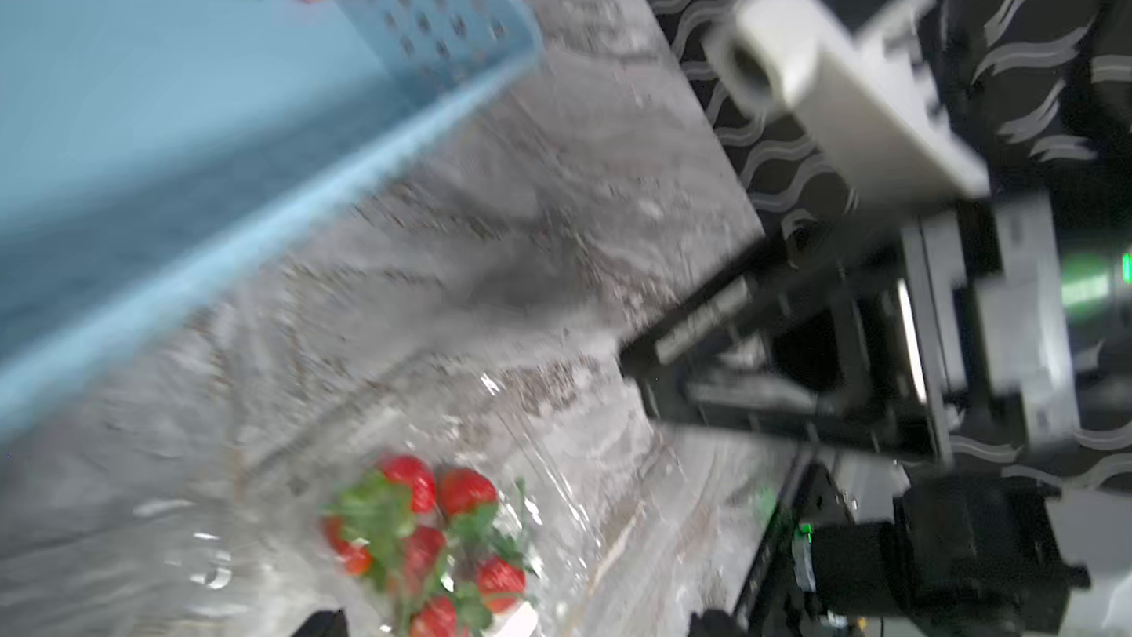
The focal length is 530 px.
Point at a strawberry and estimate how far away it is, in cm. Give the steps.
Location: (406, 471)
Endpoints: (395, 456), (434, 507)
Apparent size = √((434 − 395)² + (507 − 456)²) = 64 px
True size ≈ 2.6 cm
Depth = focal length × true size / apparent size = 530 × 2.6 / 64 = 21.5 cm
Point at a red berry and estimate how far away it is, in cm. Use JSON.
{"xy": [500, 579], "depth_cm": 23.1}
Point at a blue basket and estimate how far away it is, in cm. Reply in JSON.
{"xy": [77, 118], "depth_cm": 19.3}
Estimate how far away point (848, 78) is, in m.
0.16
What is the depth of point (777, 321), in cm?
16.6
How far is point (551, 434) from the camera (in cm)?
29.5
